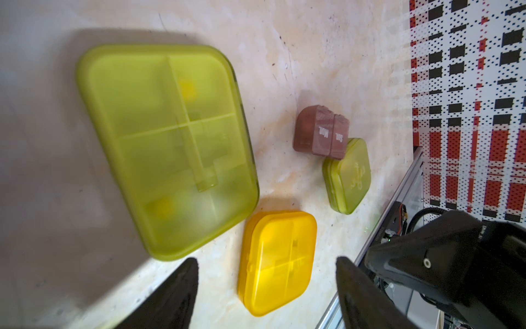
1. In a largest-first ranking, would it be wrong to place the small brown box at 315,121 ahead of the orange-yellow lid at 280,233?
Yes.
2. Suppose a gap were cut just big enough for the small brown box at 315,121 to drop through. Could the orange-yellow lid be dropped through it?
No.
